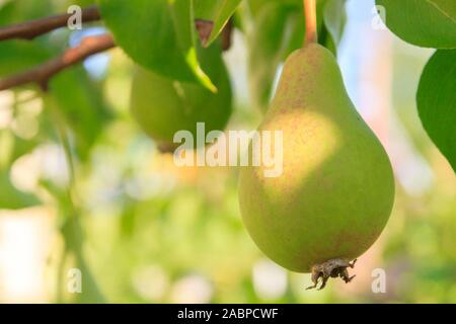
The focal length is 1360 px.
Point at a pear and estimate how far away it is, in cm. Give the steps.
Position in the image: (318, 173)
Opposite edges: (314, 44), (316, 278)
Apparent span = sqrt((316 - 314)**2 + (278 - 44)**2) = 234 px
Real span ~ 9.3 cm
Depth = focal length * real span / apparent span = 1360 * 9.3 / 234 = 54.1 cm
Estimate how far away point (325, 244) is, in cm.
53.7
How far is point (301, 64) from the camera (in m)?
0.58
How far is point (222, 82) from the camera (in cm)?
68.7
